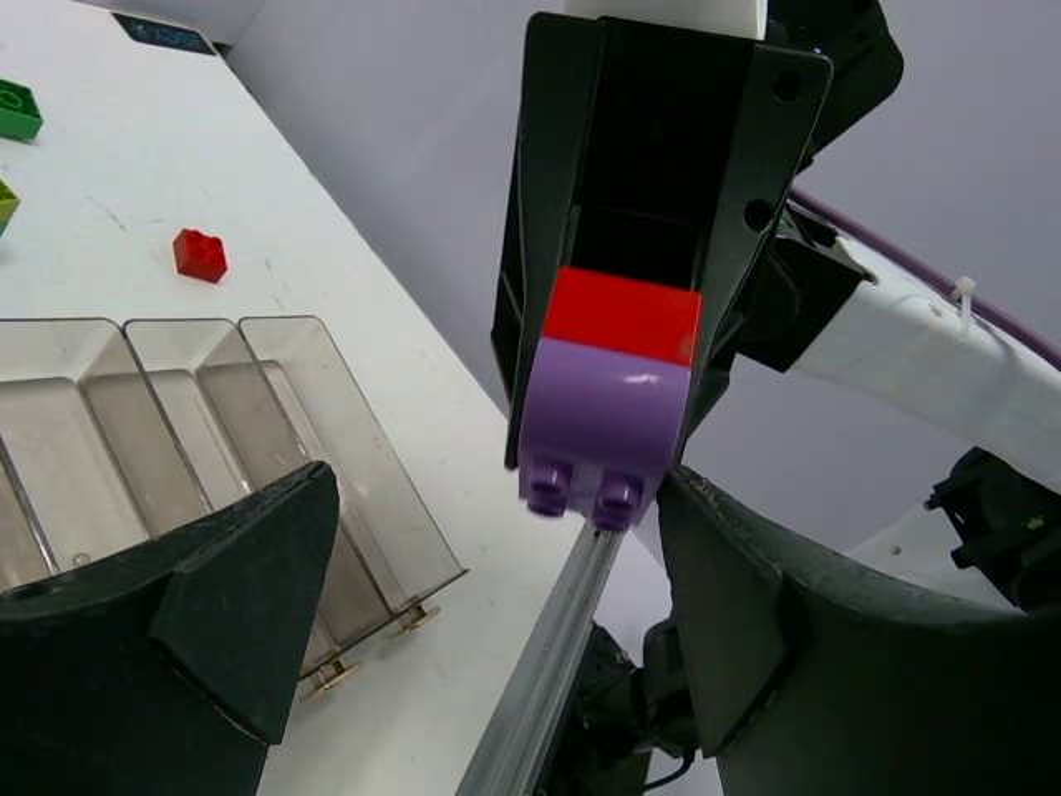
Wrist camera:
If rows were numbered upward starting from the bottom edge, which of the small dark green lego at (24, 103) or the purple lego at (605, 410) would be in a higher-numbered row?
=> the small dark green lego
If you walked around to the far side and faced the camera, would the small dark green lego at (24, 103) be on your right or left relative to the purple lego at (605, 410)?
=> right
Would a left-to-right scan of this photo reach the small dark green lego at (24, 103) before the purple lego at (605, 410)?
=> yes
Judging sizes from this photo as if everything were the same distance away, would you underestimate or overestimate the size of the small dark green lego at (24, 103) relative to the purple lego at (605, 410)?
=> underestimate
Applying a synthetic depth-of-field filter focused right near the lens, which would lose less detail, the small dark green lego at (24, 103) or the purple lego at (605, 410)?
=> the purple lego
